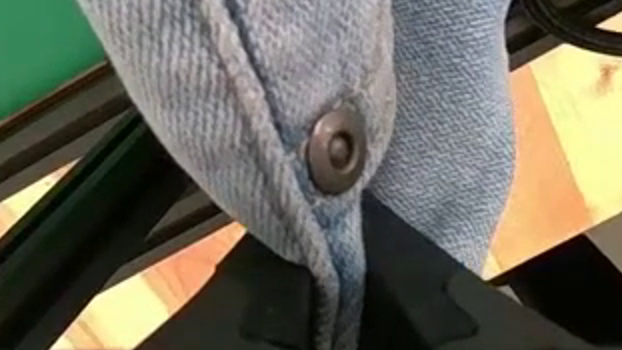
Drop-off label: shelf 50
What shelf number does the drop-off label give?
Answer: The label gives shelf 50.
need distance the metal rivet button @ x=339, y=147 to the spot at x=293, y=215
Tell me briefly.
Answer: ~0.011 m
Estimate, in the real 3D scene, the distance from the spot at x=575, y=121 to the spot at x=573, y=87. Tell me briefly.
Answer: It comes to 0.016 m.
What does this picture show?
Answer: It shows a close-up of light blue denim fabric with a round metal fastener, held near a dark gripper above a wooden surface.
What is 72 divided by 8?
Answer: 72 divided by 8 is 9.
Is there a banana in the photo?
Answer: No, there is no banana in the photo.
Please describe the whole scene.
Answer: A folded piece of faded blue denim with a metal fastener fills the middle of the view, with dark gripper parts below it. Behind it are black bars and a light wooden surface with patches of different tones. A green area shows in the top left corner, and a black cable or cord is in the top right.
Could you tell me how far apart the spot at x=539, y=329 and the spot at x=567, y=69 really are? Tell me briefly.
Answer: Looks like 0.223 m.
